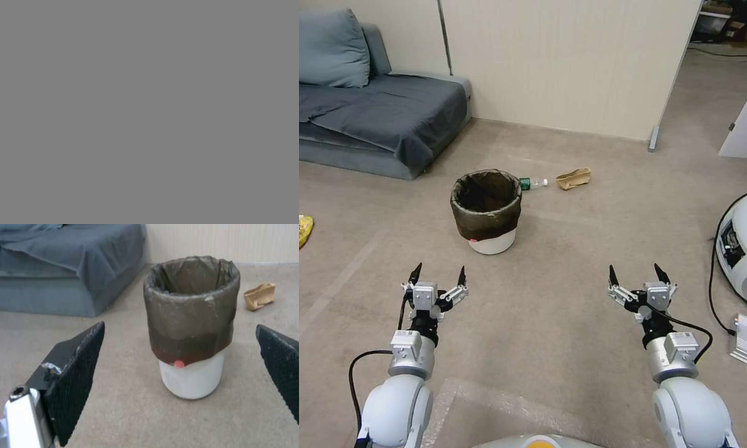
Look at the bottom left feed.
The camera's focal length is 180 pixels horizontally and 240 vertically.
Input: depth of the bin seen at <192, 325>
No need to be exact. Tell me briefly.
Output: Roughly 41 centimeters from the viewpoint.
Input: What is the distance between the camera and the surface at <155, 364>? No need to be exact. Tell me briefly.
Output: Estimated at 67 centimeters.
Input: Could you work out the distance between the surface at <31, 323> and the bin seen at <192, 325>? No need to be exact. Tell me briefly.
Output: Approximately 96 centimeters.
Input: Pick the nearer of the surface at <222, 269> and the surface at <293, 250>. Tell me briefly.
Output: Going with the surface at <222, 269>.
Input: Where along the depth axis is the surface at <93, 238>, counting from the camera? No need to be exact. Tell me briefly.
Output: About 89 centimeters.
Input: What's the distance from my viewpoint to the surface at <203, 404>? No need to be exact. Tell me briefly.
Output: 52 centimeters, roughly.
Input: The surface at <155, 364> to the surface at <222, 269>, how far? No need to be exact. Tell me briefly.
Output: Roughly 32 centimeters in a straight line.
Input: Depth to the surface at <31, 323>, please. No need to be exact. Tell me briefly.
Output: About 103 centimeters from the camera.
